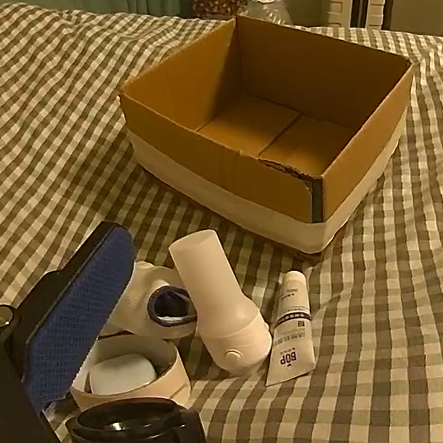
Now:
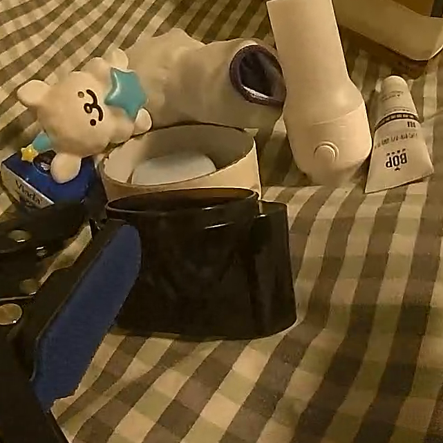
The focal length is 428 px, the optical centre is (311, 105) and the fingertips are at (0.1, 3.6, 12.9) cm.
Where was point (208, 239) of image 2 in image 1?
out of view
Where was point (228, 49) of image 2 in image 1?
[146, 281]
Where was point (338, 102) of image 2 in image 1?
[238, 318]
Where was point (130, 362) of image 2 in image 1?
out of view
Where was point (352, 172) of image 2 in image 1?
[257, 367]
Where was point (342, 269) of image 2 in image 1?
out of view
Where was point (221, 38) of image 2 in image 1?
[144, 251]
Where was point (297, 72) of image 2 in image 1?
[201, 301]
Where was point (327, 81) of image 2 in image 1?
[227, 305]
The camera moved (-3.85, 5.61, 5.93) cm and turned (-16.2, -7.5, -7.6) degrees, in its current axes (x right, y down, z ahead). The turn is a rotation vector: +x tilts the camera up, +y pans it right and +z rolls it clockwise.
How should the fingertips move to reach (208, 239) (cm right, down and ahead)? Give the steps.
Match in image 1: out of view, so can't triangulate
Estimated depth ≈ 12.4 cm
Right of the camera ≈ -3.2 cm
Down from the camera ≈ 4.1 cm
From the fingertips = (right, down, depth) − fingertips = (-3.2, 4.1, 12.4) − (0.1, 3.6, 12.9) = (-3.3, 0.5, -0.5) cm
Would the fingertips close on that exact spot? maybe
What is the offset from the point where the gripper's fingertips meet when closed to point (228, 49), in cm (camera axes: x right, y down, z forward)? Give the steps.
Match in image 1: (146, 281)
Lens distortion: too large to triangulate
Estimated depth ≈ 21.5 cm
Right of the camera ≈ -4.3 cm
Down from the camera ≈ -2.9 cm
From the fingertips = (right, down, depth) − fingertips = (-4.3, -2.9, 21.5) − (0.1, 3.6, 12.9) = (-4.4, -6.5, 8.6) cm
Would the fingertips close on that exact spot? no
